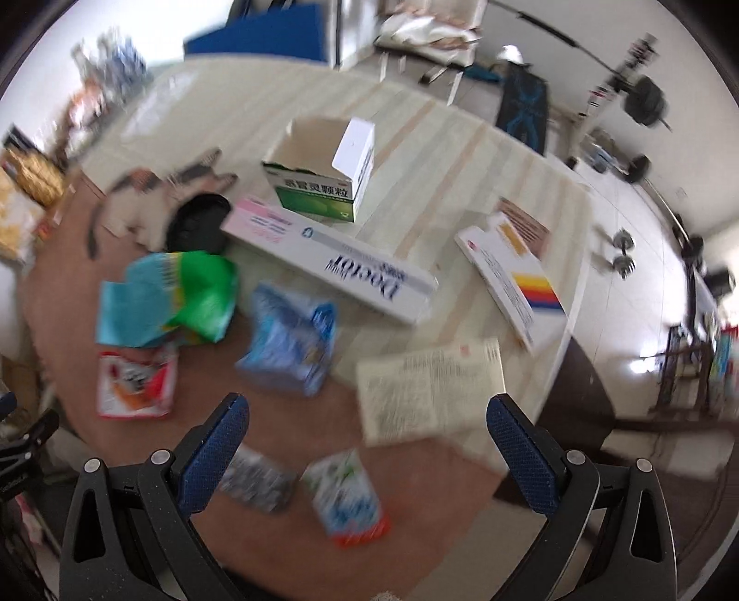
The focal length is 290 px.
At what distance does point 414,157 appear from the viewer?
0.945 ft

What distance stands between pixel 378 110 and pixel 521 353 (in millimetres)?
341

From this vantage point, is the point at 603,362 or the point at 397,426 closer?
the point at 397,426

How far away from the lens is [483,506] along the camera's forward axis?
213 millimetres

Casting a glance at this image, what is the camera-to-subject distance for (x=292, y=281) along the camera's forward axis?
10.73 inches

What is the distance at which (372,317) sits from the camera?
0.859ft

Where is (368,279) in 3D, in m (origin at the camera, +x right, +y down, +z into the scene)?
(0.001, -0.029, 0.250)

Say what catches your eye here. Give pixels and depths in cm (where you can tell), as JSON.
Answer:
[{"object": "blister pack", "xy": [257, 481], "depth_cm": 21.6}, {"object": "striped flat box", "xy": [513, 273], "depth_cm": 25.6}, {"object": "paper leaflet", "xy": [430, 389], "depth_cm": 22.7}, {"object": "long white box", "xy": [333, 264], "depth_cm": 25.2}, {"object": "crumpled blue packet", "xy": [291, 342]}, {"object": "dark chair", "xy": [582, 407], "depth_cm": 53.1}]

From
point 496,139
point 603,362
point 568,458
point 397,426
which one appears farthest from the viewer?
point 603,362

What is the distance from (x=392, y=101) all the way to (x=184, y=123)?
1.089 ft

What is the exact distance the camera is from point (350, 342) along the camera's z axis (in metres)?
0.26

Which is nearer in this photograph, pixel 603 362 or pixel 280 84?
pixel 280 84

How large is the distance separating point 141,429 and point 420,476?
30.4 centimetres

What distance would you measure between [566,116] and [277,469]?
2.59m

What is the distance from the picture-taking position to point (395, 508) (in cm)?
21.3

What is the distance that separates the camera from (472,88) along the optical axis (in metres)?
1.39

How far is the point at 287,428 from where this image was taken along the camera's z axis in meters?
0.23

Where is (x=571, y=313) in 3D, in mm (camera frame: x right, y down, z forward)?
(226, 2, 255)
